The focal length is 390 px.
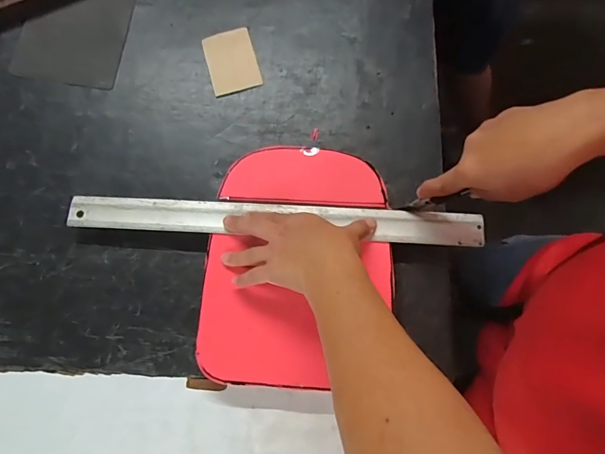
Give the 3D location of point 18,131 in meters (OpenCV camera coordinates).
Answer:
(-0.386, -0.129, 0.528)

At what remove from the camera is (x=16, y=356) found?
0.467 meters

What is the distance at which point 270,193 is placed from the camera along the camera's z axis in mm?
476

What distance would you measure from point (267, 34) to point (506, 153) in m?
0.386

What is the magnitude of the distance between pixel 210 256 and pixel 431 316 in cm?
27.1

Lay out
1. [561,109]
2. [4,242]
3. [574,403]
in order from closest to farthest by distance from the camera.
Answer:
[574,403], [561,109], [4,242]

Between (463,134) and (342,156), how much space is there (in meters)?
0.848

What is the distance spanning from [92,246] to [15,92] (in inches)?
9.96

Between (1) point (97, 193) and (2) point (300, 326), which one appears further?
(1) point (97, 193)

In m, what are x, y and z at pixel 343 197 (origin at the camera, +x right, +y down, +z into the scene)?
(0.050, -0.036, 0.474)

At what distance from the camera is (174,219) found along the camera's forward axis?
47.3 centimetres

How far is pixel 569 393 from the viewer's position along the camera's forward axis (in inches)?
8.84

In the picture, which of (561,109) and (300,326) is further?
(300,326)

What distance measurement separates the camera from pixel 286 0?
1.857ft

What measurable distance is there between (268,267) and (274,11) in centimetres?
39.0

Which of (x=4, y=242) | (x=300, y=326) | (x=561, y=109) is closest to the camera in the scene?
(x=561, y=109)

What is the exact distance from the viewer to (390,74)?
1.781 feet

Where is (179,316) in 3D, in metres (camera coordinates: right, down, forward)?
(-0.149, 0.109, 0.472)

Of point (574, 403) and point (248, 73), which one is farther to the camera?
point (248, 73)

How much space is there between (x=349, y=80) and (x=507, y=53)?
1125 mm

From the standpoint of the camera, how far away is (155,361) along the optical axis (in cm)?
45.9

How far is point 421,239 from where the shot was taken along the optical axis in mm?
457

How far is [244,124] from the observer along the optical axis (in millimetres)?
526
